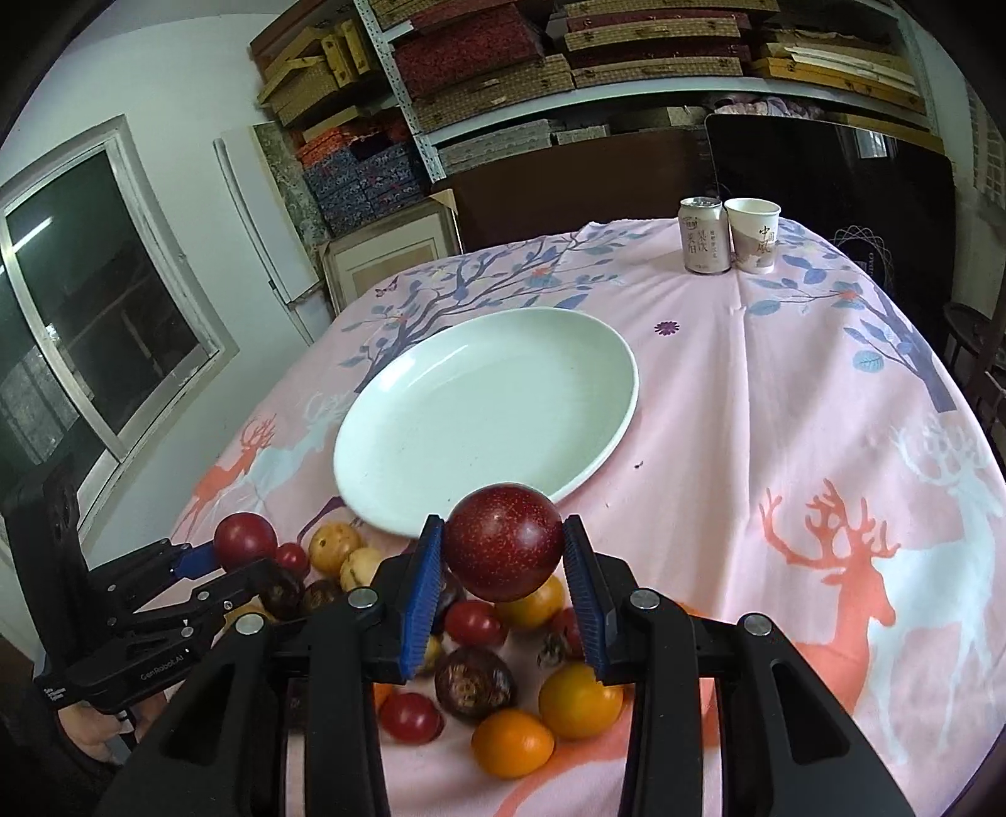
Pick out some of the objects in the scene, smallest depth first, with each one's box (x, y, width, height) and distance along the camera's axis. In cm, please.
- dark brown wrinkled fruit: [442, 483, 122, 119]; 11.0 cm
- small orange fruit: [471, 708, 84, 71]; 12.5 cm
- small orange fruit: [538, 662, 86, 78]; 13.0 cm
- red cherry tomato: [379, 693, 66, 52]; 14.8 cm
- dark brown wrinkled fruit: [434, 647, 83, 76]; 15.7 cm
- red cherry tomato: [549, 607, 35, 52]; 16.3 cm
- small orange fruit: [495, 574, 70, 56]; 17.5 cm
- red cherry tomato: [445, 600, 64, 47]; 18.3 cm
- dark brown wrinkled fruit: [301, 578, 43, 38]; 22.4 cm
- small orange fruit: [308, 523, 56, 56]; 24.4 cm
- red cherry tomato: [275, 542, 36, 39]; 25.5 cm
- white oval plate: [333, 307, 305, 230]; 32.0 cm
- white paper cup: [724, 198, 57, 76]; 32.8 cm
- beverage can: [678, 197, 53, 77]; 36.5 cm

